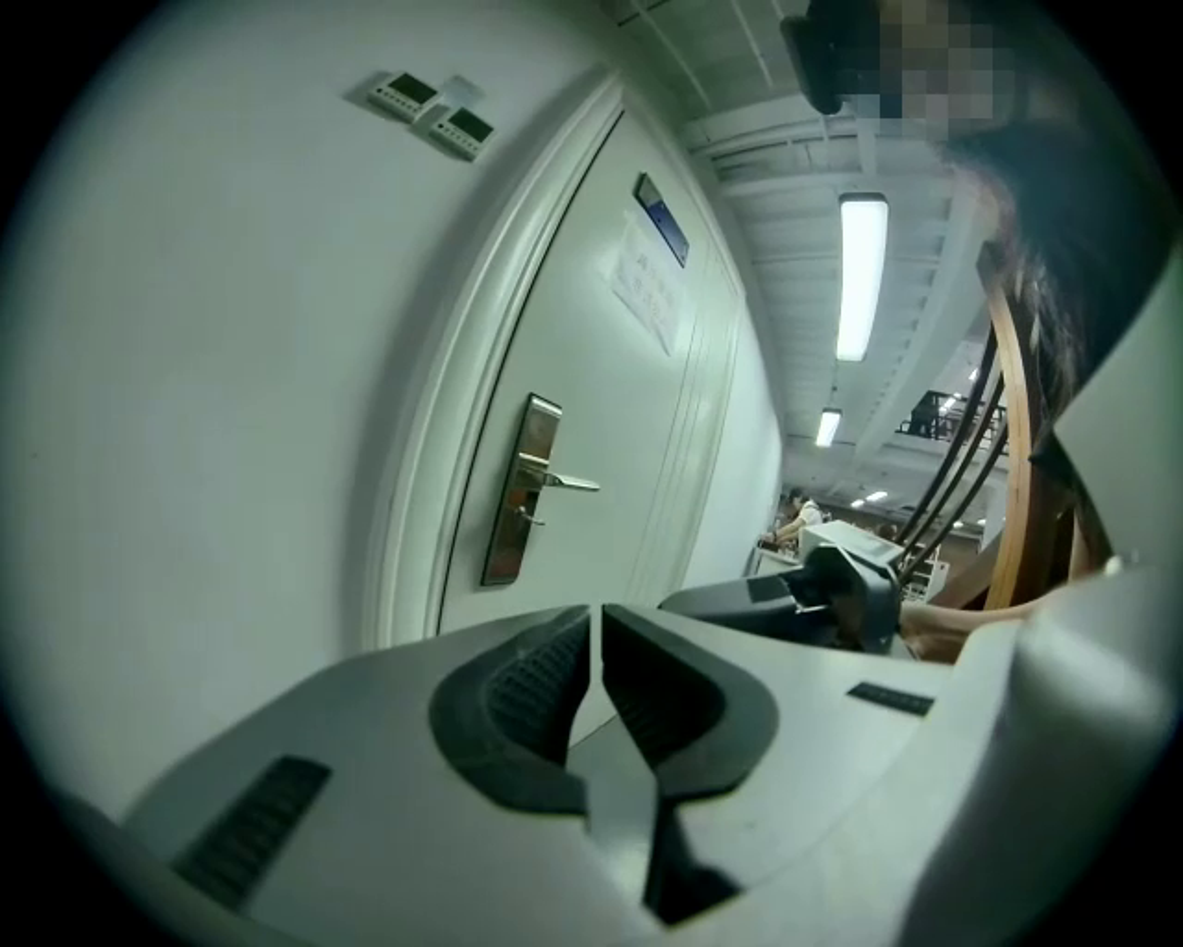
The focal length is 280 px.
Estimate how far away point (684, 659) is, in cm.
6.4
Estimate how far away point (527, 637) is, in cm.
7.7
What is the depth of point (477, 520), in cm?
40.6
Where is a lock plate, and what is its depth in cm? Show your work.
Pixel: (529, 487)
Opposite edges: (499, 585), (546, 401)
Size in the image = sqrt((546 - 499)**2 + (585 - 401)**2) = 190 px
Physical size ~ 32.4 cm
Depth = focal length * physical size / size in the image = 280 * 32.4 / 190 = 47.7 cm
